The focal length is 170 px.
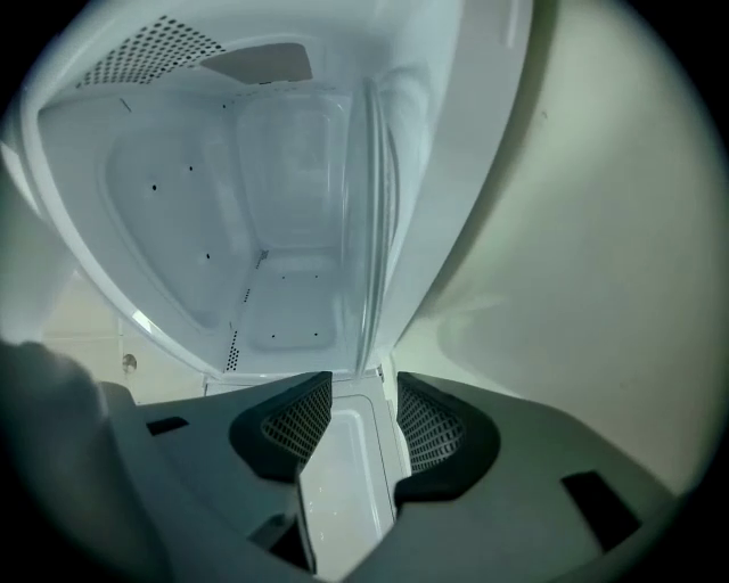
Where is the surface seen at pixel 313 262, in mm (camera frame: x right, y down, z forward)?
(-104, -56, 340)

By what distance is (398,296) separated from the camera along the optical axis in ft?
0.342

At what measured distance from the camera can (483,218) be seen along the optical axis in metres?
0.072

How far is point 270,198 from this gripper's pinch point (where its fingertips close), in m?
0.310

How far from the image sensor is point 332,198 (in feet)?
0.929

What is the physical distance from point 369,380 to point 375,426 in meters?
0.055

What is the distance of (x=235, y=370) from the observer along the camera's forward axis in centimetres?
17.8

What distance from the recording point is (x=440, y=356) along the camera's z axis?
117mm

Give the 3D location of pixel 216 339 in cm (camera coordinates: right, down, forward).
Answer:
(-19.3, 6.5, 18.0)

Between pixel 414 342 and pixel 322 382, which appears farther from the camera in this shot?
pixel 414 342

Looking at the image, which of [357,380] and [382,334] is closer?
[382,334]

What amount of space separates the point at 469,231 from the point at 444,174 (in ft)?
0.133

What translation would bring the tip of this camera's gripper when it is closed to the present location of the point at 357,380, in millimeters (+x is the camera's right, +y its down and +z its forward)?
(-3, 60, 93)

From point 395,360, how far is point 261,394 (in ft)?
0.544

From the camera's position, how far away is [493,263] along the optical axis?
7.0cm

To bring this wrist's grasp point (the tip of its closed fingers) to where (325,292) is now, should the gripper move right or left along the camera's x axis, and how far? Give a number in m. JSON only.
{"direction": "left", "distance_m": 0.065}

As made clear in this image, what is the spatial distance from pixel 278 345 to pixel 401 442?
19.9 cm

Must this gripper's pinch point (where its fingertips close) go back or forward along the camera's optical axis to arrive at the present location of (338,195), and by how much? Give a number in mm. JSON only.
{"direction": "forward", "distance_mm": 173}

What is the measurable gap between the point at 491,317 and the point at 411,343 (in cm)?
9.5

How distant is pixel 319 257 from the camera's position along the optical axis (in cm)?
34.5

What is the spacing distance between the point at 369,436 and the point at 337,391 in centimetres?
6.6

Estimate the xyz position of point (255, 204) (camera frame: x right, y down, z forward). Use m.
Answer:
(-0.199, -0.157, 0.264)

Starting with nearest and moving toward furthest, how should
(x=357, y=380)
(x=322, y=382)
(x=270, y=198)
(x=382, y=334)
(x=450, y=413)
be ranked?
(x=450, y=413) → (x=322, y=382) → (x=382, y=334) → (x=357, y=380) → (x=270, y=198)

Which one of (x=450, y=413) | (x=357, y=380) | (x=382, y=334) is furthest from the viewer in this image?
(x=357, y=380)

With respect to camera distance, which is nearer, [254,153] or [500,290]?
[500,290]

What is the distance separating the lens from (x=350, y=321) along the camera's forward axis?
9.41 inches

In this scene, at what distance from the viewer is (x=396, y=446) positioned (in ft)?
0.511
